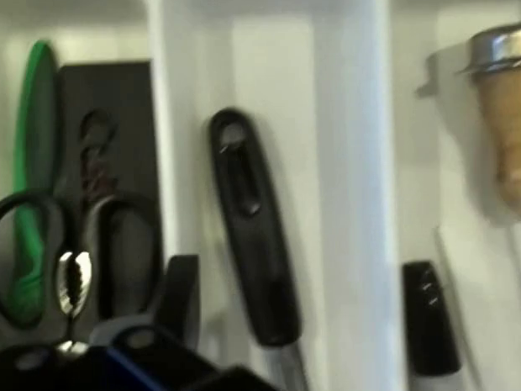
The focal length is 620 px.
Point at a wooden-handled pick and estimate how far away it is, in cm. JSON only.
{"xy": [512, 66], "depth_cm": 24.5}
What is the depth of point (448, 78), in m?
0.28
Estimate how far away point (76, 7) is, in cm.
27.0
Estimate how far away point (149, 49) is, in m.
0.28
